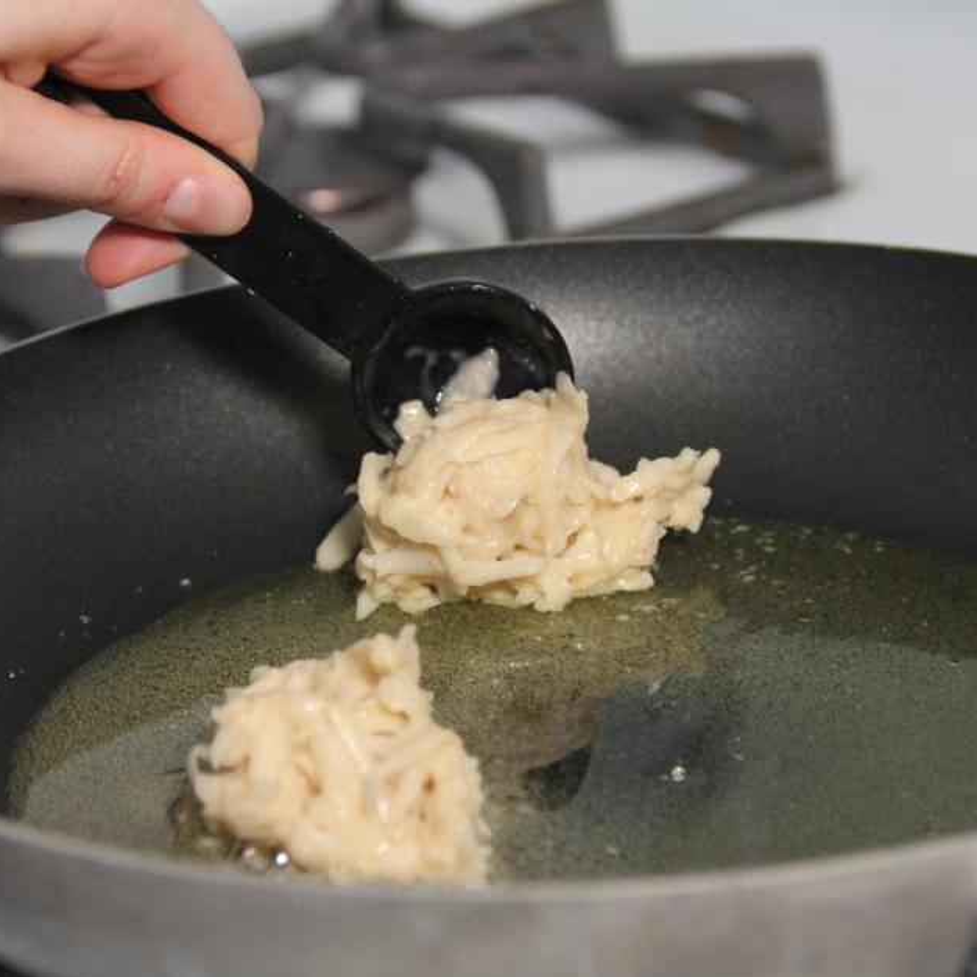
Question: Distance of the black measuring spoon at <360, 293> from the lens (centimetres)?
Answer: 45.3 centimetres

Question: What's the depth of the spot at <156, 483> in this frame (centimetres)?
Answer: 47.3 centimetres

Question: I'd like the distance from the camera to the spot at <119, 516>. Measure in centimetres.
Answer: 46.6 centimetres

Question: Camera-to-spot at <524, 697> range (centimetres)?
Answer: 42.7 centimetres

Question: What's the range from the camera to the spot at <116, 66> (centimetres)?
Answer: 43.3 centimetres

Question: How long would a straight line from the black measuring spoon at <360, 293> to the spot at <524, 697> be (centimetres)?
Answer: 8.0 centimetres

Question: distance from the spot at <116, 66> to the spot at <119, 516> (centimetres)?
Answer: 8.3 centimetres

